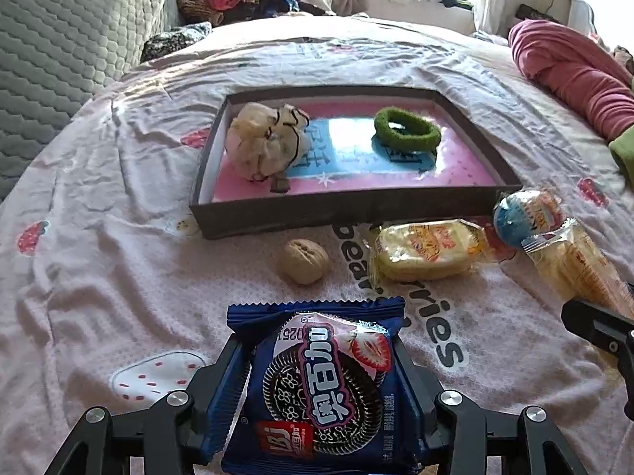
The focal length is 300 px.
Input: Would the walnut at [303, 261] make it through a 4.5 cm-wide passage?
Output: Yes
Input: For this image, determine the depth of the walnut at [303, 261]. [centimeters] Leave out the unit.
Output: 19.9
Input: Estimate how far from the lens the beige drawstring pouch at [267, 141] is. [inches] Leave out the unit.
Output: 10.4
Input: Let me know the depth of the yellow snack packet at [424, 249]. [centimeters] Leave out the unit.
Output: 19.6
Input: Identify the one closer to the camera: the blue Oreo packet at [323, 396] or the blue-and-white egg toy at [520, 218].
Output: blue Oreo packet
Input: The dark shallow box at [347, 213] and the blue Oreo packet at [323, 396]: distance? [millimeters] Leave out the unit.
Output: 171
